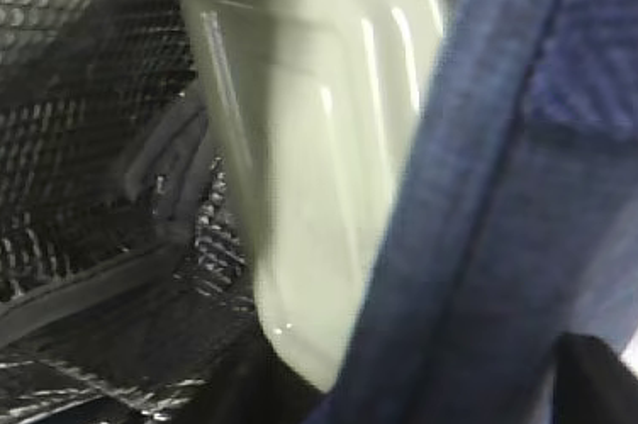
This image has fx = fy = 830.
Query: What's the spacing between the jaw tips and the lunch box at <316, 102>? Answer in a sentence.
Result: The distance from the fingertips to the lunch box at <316, 102> is 2.8 inches.
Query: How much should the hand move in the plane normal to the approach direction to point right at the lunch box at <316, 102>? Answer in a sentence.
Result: To line the gripper up with the lunch box at <316, 102> in its own frame, it should move 0.7 inches to the left and 1.0 inches up.
